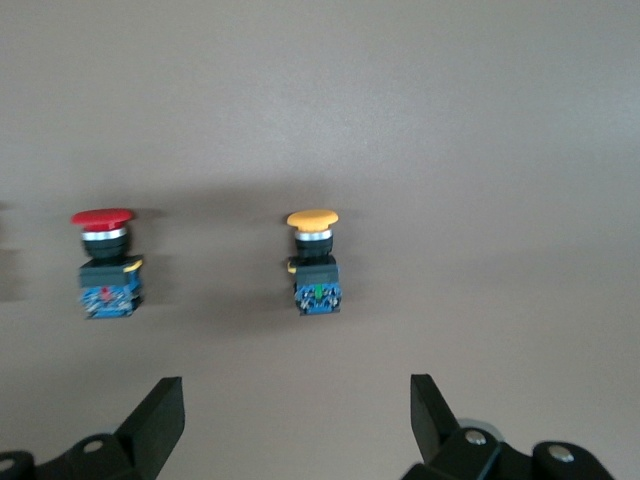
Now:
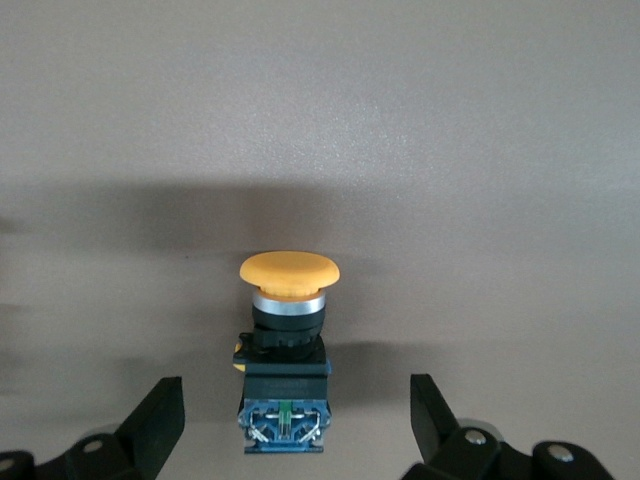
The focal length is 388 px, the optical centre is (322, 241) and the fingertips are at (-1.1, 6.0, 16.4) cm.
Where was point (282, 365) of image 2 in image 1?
[314, 266]
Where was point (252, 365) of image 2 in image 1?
[299, 268]
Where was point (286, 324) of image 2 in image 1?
[313, 245]
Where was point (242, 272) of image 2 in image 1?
[288, 221]
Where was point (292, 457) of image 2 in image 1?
[324, 317]
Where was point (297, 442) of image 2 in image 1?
[326, 308]
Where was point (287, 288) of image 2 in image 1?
[312, 226]
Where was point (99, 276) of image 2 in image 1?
[207, 235]
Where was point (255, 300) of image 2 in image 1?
[296, 235]
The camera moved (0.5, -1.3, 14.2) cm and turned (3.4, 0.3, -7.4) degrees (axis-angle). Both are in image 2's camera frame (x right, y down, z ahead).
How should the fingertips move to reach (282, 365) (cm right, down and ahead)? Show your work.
Match in image 1: (314, 266)
Lens distortion: small
Corrected for the turn = (314, 266) rotated by (-3.4, -0.3, 7.4) degrees = (307, 288)
Parallax in y = 288 − 365 = -77 px
Pixels from centre = 288 − 241 = 47 px
Depth = (focal length × move down − pixels from centre × move ahead) ÷ parallax = (388 × (-1.3) − 47 × 14.2) ÷ (-77) = (-504.4 − 667.4) ÷ (-77) = -1171.8 ÷ (-77) = 15.2 cm
Right of the camera = (x − centre x) × depth ÷ focal length = (282 − 322) × 15.2 ÷ 388 = -1.6 cm
Down from the camera = (y − centre y) × depth ÷ focal length = (365 − 241) × 15.2 ÷ 388 = 4.9 cm
From the fingertips = (right, down, depth) − fingertips = (-1.6, 4.9, 15.2) − (-1.1, 6.0, 16.4) = (-0.5, -1.1, -1.2) cm
Between the fingers? maybe
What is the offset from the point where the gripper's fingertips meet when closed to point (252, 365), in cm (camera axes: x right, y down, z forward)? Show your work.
Match in image 1: (299, 268)
Lens distortion: small
Corrected for the turn = (299, 268) rotated by (-3.4, -0.3, 7.4) degrees = (292, 288)
Parallax in y = 288 − 365 = -77 px
Pixels from centre = 288 − 241 = 47 px
Depth = (focal length × move down − pixels from centre × move ahead) ÷ parallax = (388 × (-1.3) − 47 × 14.2) ÷ (-77) = (-504.4 − 667.4) ÷ (-77) = -1171.8 ÷ (-77) = 15.2 cm
Right of the camera = (x − centre x) × depth ÷ focal length = (252 − 322) × 15.2 ÷ 388 = -2.7 cm
Down from the camera = (y − centre y) × depth ÷ focal length = (365 − 241) × 15.2 ÷ 388 = 4.9 cm
From the fingertips = (right, down, depth) − fingertips = (-2.7, 4.9, 15.2) − (-1.1, 6.0, 16.4) = (-1.6, -1.1, -1.2) cm
Between the fingers? maybe
